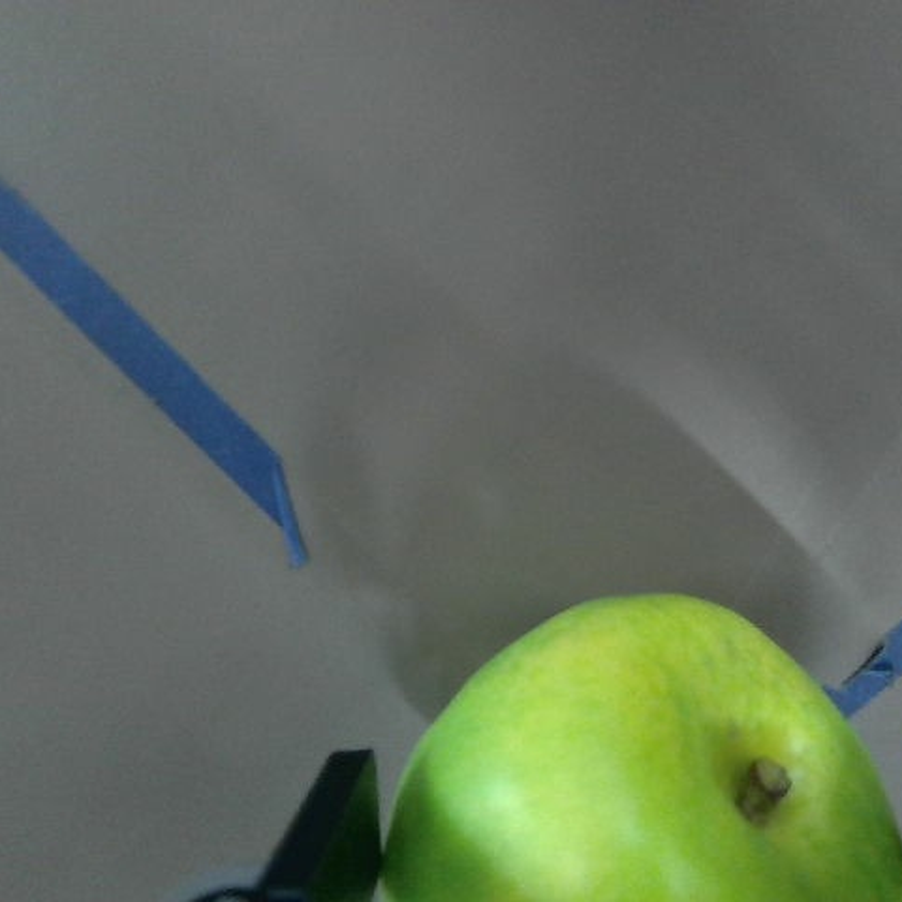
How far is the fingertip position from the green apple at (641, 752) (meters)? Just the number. 0.029
